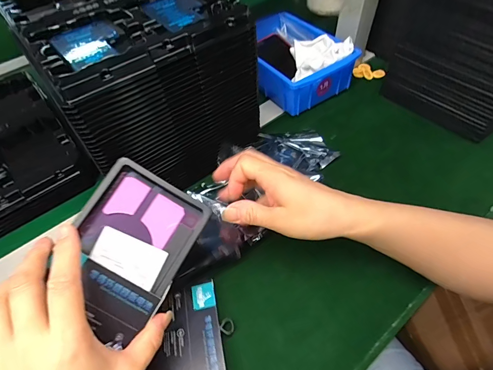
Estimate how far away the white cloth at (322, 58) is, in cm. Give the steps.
Edge pixels: (291, 79), (354, 48)
Actual span ~ 11.1 cm
Span in the image = sqrt((354 - 291)**2 + (79 - 48)**2) = 70 px
Focal length ~ 310 px
Depth = focal length * actual span / span in the image = 310 * 11.1 / 70 = 49.2 cm
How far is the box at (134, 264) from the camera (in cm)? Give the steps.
Edge pixels: (185, 193), (97, 338)
Actual span ~ 14.1 cm
Span in the image = sqrt((185 - 97)**2 + (338 - 193)**2) = 170 px
Depth = focal length * actual span / span in the image = 310 * 14.1 / 170 = 25.7 cm
